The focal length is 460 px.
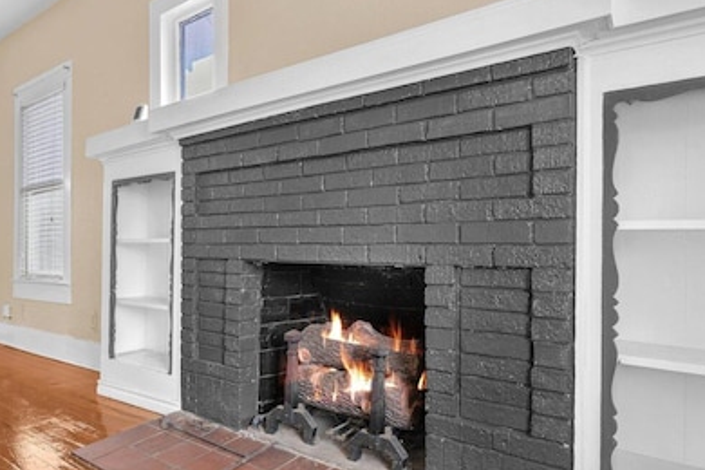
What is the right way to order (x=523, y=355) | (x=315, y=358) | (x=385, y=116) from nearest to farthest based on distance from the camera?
(x=523, y=355)
(x=385, y=116)
(x=315, y=358)

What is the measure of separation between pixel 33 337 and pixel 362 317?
11.6 ft

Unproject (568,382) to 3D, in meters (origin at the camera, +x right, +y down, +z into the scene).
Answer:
(0.67, 0.47, 1.42)

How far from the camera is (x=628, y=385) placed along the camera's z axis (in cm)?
157

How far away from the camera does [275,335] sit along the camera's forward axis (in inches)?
94.5

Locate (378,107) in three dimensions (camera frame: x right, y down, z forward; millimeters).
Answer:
(99, -483, 1842)

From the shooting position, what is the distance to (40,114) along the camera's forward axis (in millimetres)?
4337

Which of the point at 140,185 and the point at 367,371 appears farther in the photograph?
the point at 140,185

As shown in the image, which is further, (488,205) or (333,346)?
(333,346)

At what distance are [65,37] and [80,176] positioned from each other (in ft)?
4.13

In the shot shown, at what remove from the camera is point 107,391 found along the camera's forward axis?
2.85m

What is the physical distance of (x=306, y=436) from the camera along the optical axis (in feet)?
6.77

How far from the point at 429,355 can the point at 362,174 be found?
2.50ft

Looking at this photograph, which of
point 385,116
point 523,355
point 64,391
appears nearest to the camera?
point 523,355

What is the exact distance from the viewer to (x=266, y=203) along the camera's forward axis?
2218 mm

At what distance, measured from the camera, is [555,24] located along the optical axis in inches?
56.2

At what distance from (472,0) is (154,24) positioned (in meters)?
2.27

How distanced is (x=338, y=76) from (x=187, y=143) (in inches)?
44.6

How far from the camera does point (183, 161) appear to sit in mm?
2600

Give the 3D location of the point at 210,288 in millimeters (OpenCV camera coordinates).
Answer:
(-760, 295, 2415)

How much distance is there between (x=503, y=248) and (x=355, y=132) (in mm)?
754

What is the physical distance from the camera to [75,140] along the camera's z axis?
3.85 meters

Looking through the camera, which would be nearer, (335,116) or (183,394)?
(335,116)
